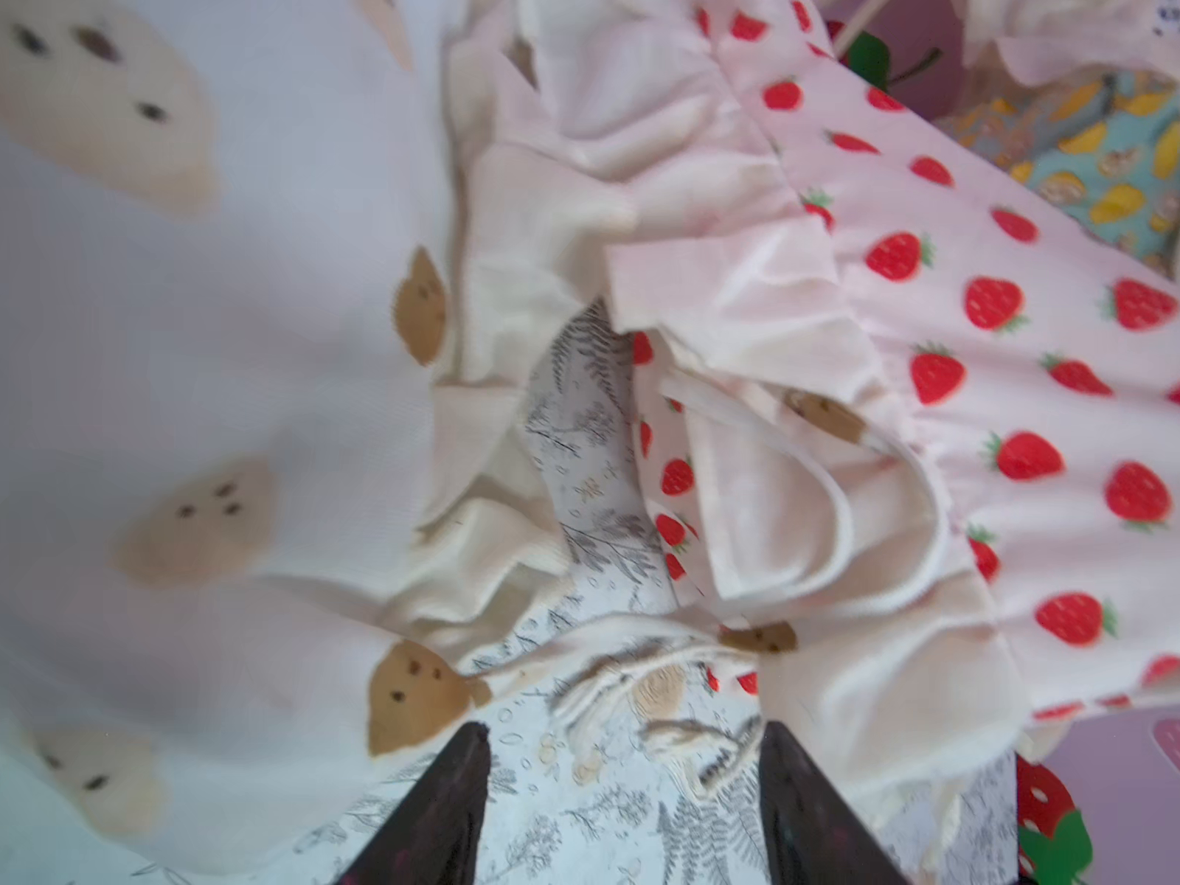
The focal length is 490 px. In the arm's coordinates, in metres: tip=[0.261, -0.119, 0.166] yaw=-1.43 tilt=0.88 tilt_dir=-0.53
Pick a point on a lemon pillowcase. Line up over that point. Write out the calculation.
Lemon pillowcase: pixel (1096, 145)
Going straight down, the gripper lands at: (439, 643)
Error right in the picture ≈ 0.242 m
Error up in the picture ≈ 0.212 m
Picture right, in the arm's axes = (cos(yaw), sin(yaw)) = (cos(-1.43), sin(-1.43)) = (0.140, -0.990)
Picture up, in the arm's axes = (-sin(yaw), cos(yaw)) = (0.990, 0.140)
Move = error right * picture right + error up * picture up = 0.242 * (0.140, -0.990) + 0.212 * (0.990, 0.140) = (0.244, -0.210) m
Target = tip + move = (0.261, -0.119) + (0.244, -0.210) = (0.505, -0.329) m
Length of the move = sqrt(0.244^2 + (-0.210)^2) = 0.322 m
Lined up before moving (within 0.02 m)? 0.322 >= 0.02, so no
